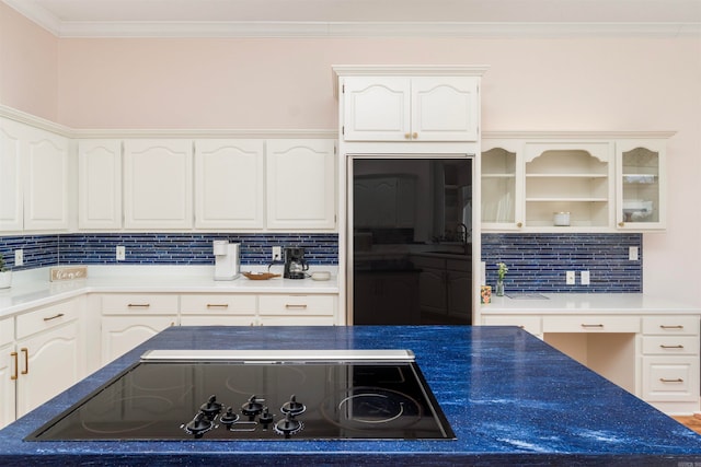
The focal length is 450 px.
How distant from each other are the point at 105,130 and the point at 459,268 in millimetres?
2719

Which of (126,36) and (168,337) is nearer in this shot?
(168,337)

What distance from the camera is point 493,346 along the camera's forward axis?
157cm

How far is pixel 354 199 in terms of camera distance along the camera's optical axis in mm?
2844

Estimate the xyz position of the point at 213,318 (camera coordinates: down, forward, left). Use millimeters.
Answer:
(584, 3051, 940)

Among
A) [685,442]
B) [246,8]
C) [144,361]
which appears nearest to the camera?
[685,442]

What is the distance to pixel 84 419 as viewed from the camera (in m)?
0.97

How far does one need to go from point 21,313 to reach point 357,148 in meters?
2.15

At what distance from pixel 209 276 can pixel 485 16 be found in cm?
301

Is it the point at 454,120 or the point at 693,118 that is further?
the point at 693,118

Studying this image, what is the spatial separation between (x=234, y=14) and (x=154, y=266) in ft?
6.89

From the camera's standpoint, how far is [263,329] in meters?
1.79

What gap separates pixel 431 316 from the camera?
286 cm

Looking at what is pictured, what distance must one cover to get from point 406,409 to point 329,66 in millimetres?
3197

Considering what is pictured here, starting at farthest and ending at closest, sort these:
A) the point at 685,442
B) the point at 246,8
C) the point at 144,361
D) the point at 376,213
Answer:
the point at 246,8 > the point at 376,213 > the point at 144,361 > the point at 685,442

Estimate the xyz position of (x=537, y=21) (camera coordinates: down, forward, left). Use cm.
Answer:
(-170, 356, -149)

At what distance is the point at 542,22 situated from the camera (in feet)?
11.7

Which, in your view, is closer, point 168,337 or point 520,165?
point 168,337

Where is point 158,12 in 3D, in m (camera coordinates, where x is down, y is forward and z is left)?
(-1.70, 3.42, 1.47)

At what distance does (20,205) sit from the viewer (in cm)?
279

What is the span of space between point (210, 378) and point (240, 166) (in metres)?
2.33

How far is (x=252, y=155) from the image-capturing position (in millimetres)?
3326

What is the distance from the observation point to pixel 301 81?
12.0ft
